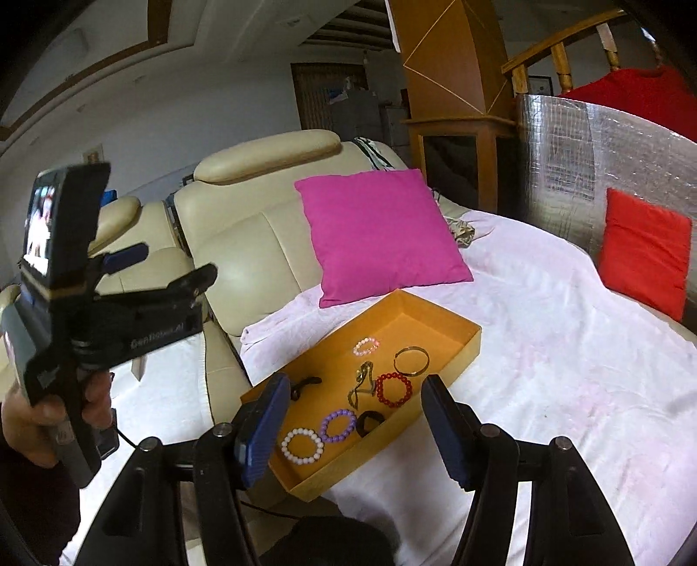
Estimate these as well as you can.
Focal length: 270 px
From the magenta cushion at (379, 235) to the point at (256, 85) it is 440 centimetres.
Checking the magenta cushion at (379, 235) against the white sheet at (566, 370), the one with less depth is the white sheet.
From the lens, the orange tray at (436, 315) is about 47 centimetres away.
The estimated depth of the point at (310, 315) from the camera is 63 centimetres.
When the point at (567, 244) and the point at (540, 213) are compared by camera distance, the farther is the point at (540, 213).
